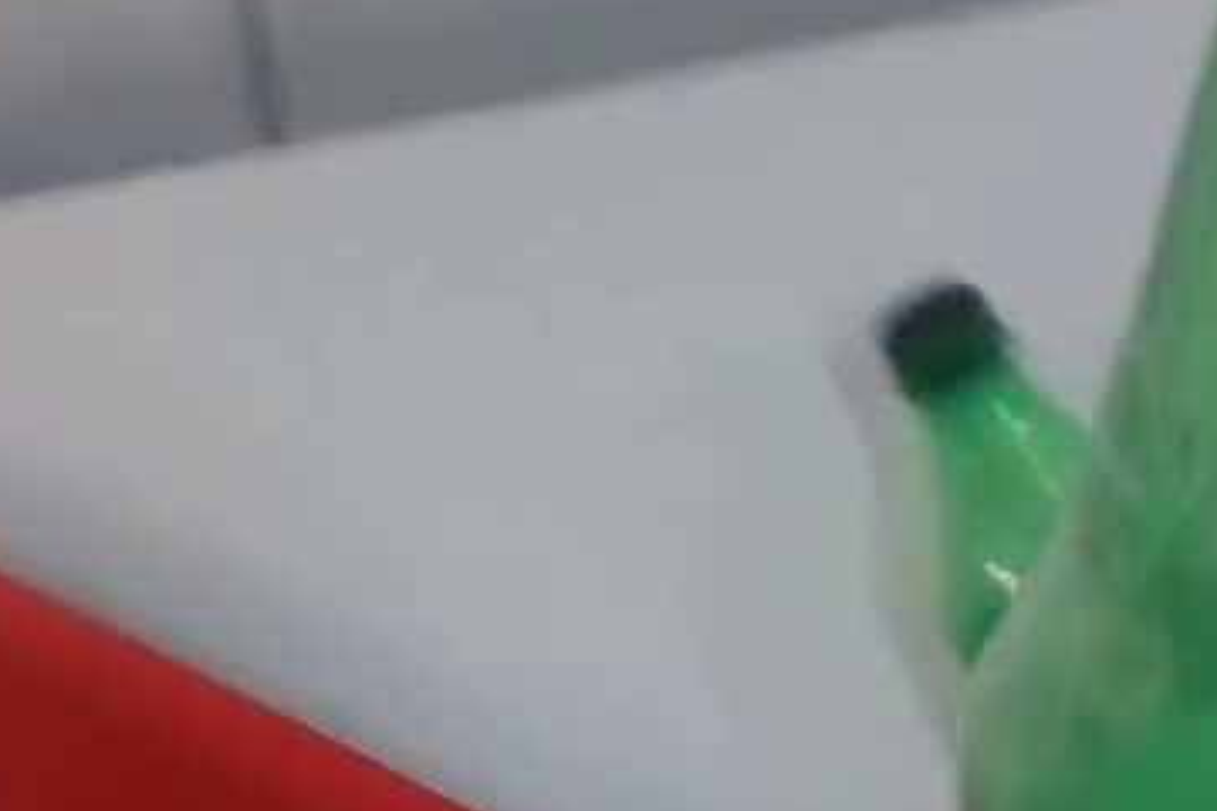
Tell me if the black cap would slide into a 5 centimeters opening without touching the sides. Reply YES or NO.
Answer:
YES
